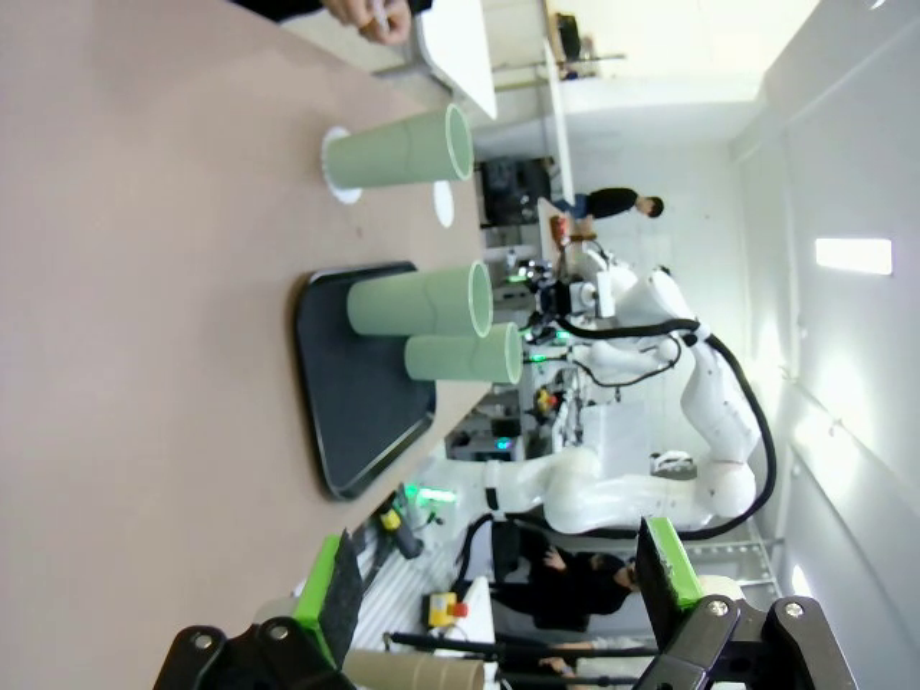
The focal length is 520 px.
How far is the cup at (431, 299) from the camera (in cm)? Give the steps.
True span ≈ 17.7 cm
Endpoints: (347, 299), (492, 299)
Span in pixels = 492 - 347 = 145 px
Distance from the camera = focal length · true span / span in pixels = 520 · 17.7 / 145 = 63.5 cm
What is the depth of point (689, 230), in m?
4.893
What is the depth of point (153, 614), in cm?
31.5
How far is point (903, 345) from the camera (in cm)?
216.8
